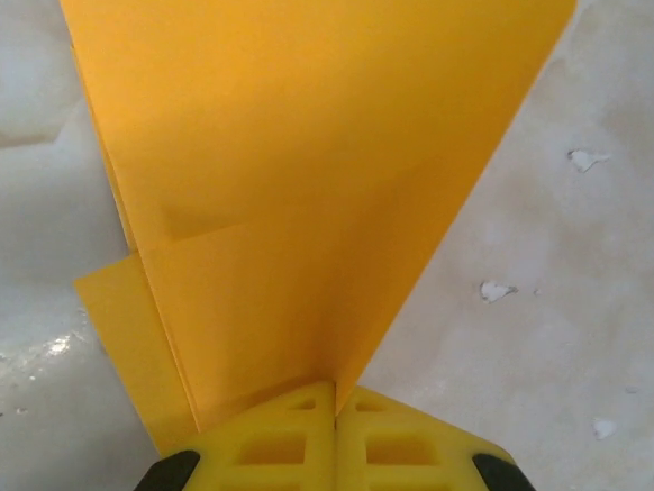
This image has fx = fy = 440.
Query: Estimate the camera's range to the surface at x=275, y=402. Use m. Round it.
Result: I'd estimate 0.08 metres.
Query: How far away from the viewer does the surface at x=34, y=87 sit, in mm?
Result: 82 millimetres from the camera.
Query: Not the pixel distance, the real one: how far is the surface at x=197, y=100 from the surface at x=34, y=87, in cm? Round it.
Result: Best guess: 3 centimetres.
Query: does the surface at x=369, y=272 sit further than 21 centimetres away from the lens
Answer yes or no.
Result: no
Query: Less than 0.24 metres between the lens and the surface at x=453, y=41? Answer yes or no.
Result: yes
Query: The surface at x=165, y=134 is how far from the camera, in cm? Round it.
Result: The depth is 9 centimetres.
